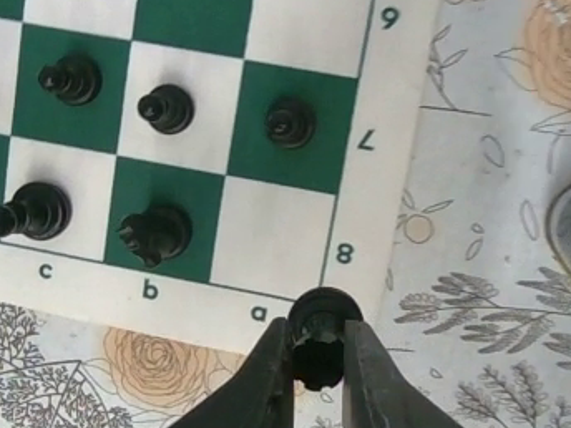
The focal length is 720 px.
[request] Please determine how far apart point (351, 105) and point (296, 204) are. Give it in cm. Roughly is fine.
[reply] Just about 4 cm.
[request] So how far is point (138, 67) from point (453, 410)? Give it in cm. Roughly is fine.
[reply] The distance is about 15 cm.
[request] distance camera point (296, 204)
Give it in cm. Roughly is fine.
[reply] 23 cm, roughly.
[request] Would you say point (453, 410) sits under 44 cm away from the camera? (yes/no)
[reply] yes
[request] Tell me the distance from the viewpoint to point (171, 349). Give it in cm. Roughly is fine.
[reply] 25 cm or so.
[request] Find the distance between point (487, 329) and the camera. Give it in cm. Roughly is fine.
[reply] Close to 23 cm.
[request] Report the depth value at point (410, 370). Give it in cm. Roughly is fine.
[reply] I'd say 23 cm.
